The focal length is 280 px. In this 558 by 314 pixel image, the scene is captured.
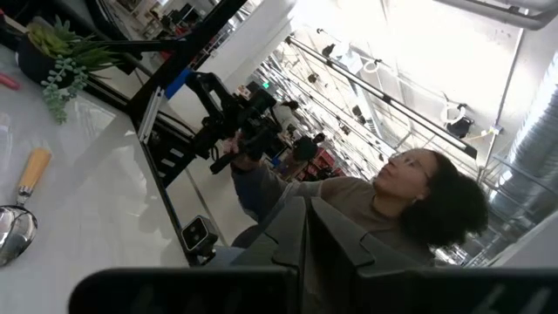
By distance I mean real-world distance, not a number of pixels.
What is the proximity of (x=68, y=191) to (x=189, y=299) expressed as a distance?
45.7 cm

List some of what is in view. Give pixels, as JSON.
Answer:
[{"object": "table", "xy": [96, 183]}]

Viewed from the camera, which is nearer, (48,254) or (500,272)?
(500,272)

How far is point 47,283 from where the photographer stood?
0.280 metres

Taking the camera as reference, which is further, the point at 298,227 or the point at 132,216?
the point at 132,216

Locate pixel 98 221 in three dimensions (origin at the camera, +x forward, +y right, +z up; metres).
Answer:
(0.392, -0.257, -0.086)

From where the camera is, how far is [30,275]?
274 mm

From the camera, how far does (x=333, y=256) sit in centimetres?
7.1

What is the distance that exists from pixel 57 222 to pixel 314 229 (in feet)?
1.252

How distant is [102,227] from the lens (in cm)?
39.0

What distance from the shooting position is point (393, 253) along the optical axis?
0.064 m

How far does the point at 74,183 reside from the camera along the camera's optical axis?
16.22 inches

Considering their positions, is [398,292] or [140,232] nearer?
[398,292]

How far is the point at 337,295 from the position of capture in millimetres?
70

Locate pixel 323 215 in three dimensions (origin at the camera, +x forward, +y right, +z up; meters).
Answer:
(0.087, 0.013, -0.017)

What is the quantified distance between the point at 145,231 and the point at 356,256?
46.9 centimetres

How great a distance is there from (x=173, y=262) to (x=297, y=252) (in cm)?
45.4

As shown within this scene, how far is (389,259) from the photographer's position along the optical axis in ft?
0.199
